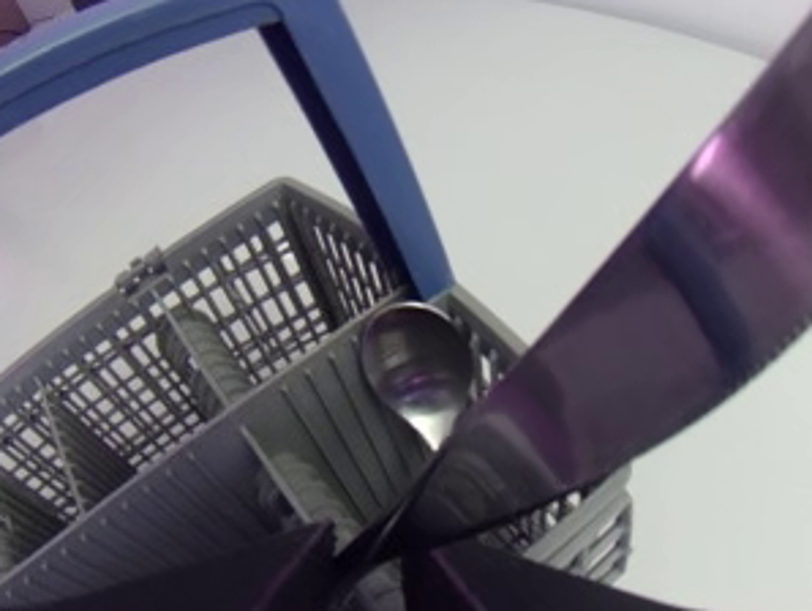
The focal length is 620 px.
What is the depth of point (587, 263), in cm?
30.3
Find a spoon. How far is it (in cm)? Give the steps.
Location: (415, 353)
Opposite edges: (384, 403), (457, 330)
Size in the image = √((457 - 384)² + (403 - 330)²) = 103 px
True size ≈ 2.6 cm
Distance from the camera = focal length × true size / size in the image = 620 × 2.6 / 103 = 15.7 cm
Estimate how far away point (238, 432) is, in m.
0.16
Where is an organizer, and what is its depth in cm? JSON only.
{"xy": [132, 489], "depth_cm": 14.9}
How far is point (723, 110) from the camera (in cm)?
35.4
